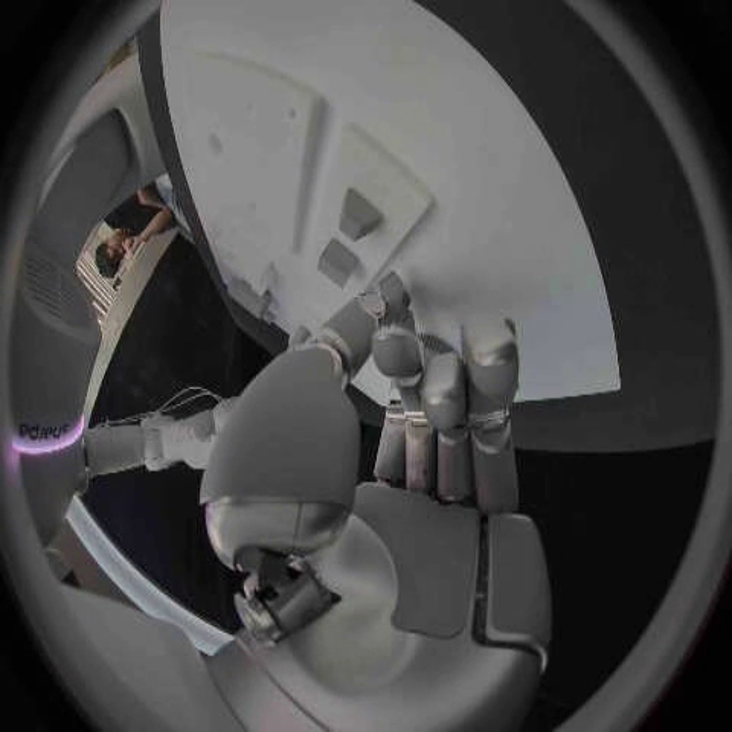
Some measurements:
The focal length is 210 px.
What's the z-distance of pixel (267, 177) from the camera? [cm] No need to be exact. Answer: About 11 centimetres from the camera.
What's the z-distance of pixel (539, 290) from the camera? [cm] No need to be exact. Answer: About 9 centimetres from the camera.
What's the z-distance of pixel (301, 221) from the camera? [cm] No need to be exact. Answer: About 14 centimetres from the camera.
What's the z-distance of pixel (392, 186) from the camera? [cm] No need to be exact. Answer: About 8 centimetres from the camera.
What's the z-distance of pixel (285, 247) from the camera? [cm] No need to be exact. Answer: About 16 centimetres from the camera.
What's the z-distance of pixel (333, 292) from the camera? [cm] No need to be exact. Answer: About 18 centimetres from the camera.
